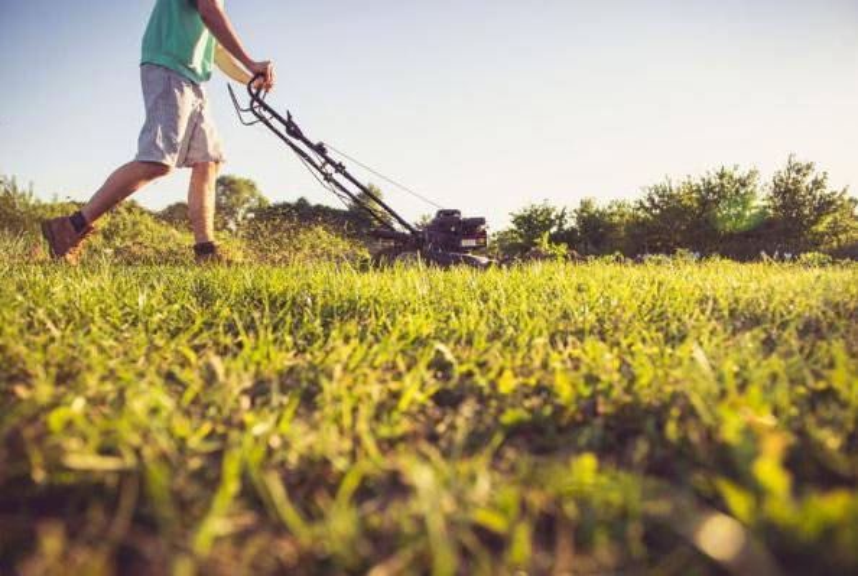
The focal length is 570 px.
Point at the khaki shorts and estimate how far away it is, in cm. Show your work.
Location: (176, 121)
Edges: (150, 64), (192, 165)
Apparent size = sqrt((192 - 150)^2 + (165 - 64)^2) = 109 px
Actual size: about 46.7 cm
Depth = focal length * actual size / apparent size = 570 * 46.7 / 109 = 244.2 cm
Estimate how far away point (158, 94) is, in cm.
240.2
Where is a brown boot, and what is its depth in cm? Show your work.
Location: (64, 238)
Edges: (45, 220), (80, 253)
Apparent size = sqrt((80 - 45)^2 + (253 - 220)^2) = 48 px
Actual size: about 20.0 cm
Depth = focal length * actual size / apparent size = 570 * 20.0 / 48 = 237.5 cm
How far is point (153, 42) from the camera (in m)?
2.426
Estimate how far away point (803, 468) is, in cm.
97.2
